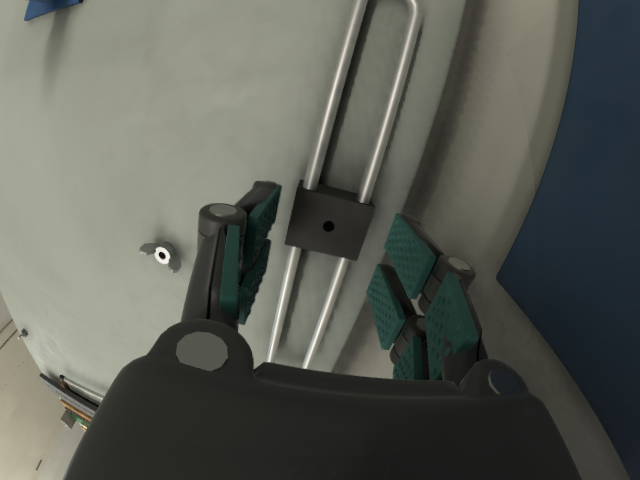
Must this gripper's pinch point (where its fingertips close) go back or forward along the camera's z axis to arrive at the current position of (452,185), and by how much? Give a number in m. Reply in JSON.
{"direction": "forward", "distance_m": 0.020}

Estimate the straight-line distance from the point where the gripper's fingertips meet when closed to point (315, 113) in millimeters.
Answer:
89

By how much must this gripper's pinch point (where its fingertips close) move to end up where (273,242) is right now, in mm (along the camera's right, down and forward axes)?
(-36, -7, 62)

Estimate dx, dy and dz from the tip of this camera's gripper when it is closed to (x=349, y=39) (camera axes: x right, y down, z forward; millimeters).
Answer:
(11, -114, -11)

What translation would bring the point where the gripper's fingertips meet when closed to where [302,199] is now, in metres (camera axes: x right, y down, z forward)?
(-0.014, -0.031, 0.025)

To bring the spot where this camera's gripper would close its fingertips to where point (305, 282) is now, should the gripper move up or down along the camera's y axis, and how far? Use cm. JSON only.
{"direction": "down", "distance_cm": 2.3}

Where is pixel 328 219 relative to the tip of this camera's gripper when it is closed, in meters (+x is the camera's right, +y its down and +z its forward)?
(0.001, -0.020, 0.030)

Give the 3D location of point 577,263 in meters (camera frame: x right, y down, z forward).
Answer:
(0.067, 0.006, 0.050)

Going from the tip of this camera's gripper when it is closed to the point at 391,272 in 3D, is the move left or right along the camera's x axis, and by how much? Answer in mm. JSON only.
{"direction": "right", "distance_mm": 33}

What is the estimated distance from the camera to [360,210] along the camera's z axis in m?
0.16

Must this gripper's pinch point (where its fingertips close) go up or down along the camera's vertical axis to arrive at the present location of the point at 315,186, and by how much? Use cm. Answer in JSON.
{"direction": "up", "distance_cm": 3.9}

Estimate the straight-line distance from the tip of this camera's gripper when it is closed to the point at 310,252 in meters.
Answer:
0.07

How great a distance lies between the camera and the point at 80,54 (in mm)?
123

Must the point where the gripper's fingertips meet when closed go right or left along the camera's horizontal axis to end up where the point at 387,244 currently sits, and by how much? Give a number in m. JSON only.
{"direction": "right", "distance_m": 0.030}

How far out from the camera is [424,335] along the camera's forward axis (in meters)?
0.10

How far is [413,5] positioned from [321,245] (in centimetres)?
15.4

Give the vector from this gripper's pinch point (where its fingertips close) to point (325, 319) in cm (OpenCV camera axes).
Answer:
(0.0, 4.9, 6.6)

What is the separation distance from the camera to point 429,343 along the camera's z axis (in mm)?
79

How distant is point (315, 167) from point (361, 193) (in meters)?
0.03
